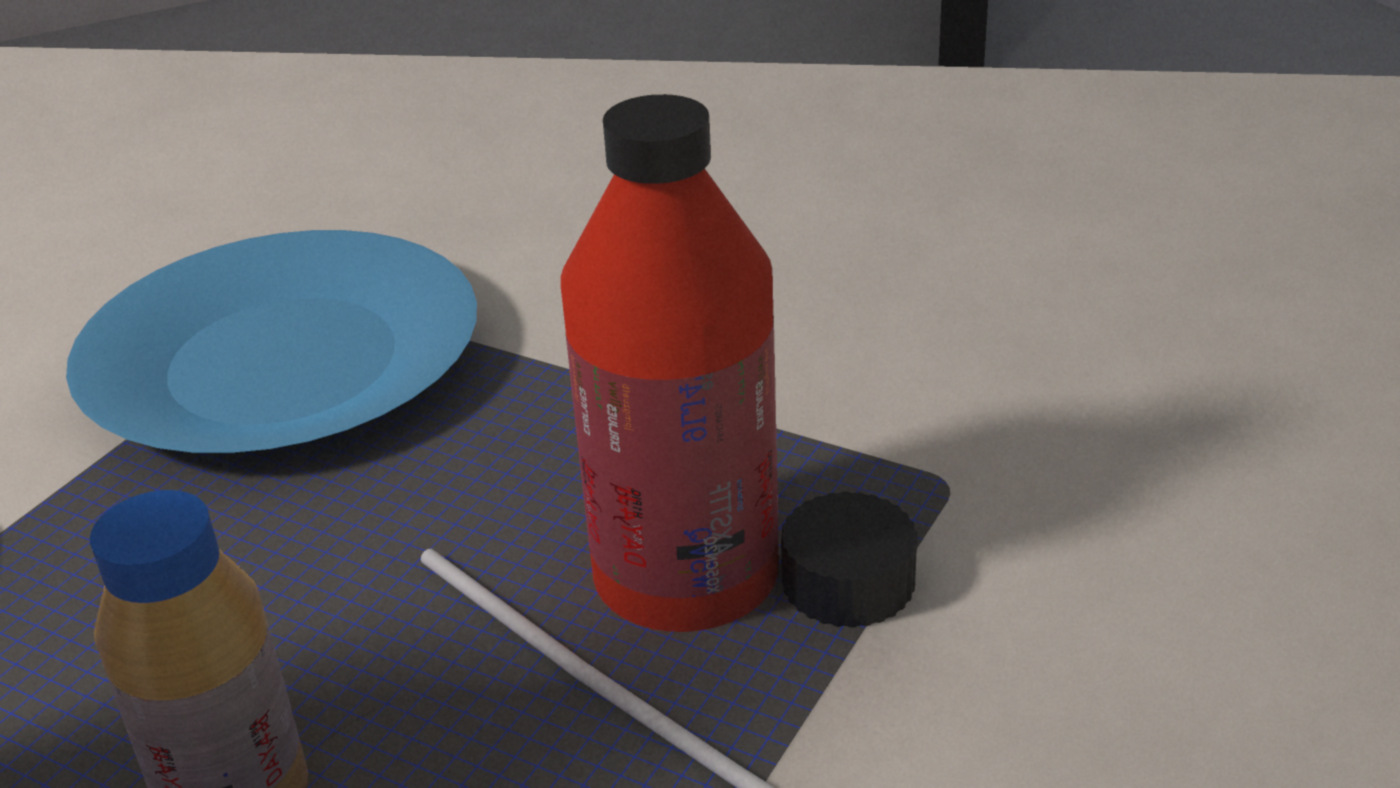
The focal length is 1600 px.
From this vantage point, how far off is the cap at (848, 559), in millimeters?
About 513 mm

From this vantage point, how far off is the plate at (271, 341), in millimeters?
About 664 mm

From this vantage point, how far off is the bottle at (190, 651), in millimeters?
About 415 mm

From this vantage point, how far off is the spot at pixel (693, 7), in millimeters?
About 3175 mm

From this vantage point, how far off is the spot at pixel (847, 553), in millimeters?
About 515 mm

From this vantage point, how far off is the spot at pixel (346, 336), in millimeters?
About 665 mm

